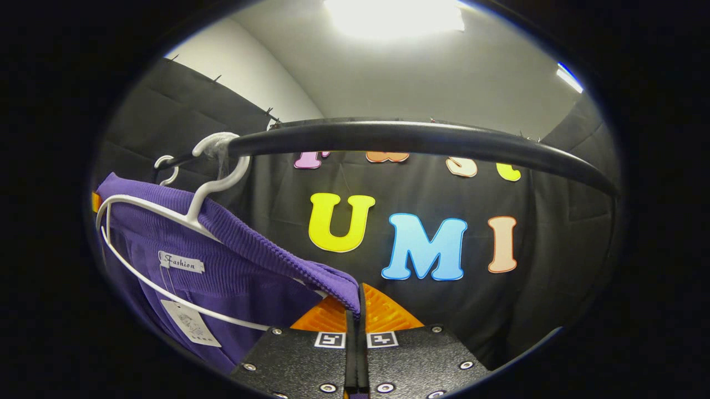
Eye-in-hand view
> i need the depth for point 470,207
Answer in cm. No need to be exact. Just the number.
74
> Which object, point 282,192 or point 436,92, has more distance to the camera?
point 436,92
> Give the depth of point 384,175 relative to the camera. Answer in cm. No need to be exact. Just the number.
87
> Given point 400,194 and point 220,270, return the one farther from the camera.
point 400,194
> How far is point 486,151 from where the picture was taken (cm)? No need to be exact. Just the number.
7
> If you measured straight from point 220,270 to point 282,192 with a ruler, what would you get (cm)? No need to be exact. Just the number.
86
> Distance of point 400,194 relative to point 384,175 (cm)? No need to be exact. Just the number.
14
